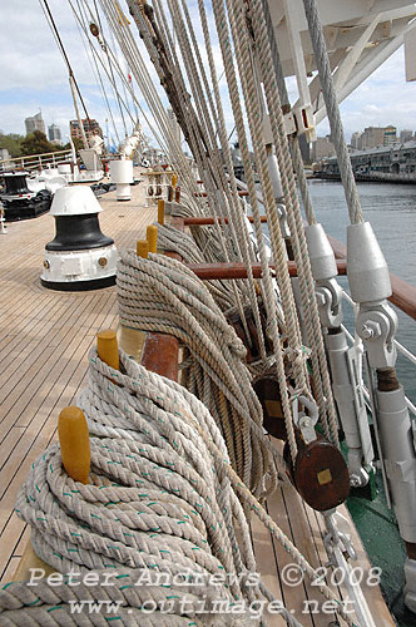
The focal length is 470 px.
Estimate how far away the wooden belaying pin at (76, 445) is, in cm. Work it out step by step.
Edge pixels: (70, 405), (80, 482)
True span ≈ 10.8 cm
Span in pixels = √((80 - 70)² + (482 - 405)²) = 78 px
Distance = focal length × true span / span in pixels = 470 × 10.8 / 78 = 65.1 cm
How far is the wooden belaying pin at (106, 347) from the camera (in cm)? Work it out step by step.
Edge pixels: (109, 329), (112, 368)
True span ≈ 7.4 cm
Span in pixels = √((112 - 109)² + (368 - 329)²) = 39 px
Distance = focal length × true span / span in pixels = 470 × 7.4 / 39 = 89.2 cm
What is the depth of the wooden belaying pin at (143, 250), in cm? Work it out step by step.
Edge pixels: (142, 240), (142, 258)
True span ≈ 5.3 cm
Span in pixels = 258 - 240 = 18 px
Distance = focal length × true span / span in pixels = 470 × 5.3 / 18 = 138.4 cm
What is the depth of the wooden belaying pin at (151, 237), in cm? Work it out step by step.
Edge pixels: (151, 224), (151, 253)
True span ≈ 8.9 cm
Span in pixels = 253 - 224 = 29 px
Distance = focal length × true span / span in pixels = 470 × 8.9 / 29 = 144.2 cm
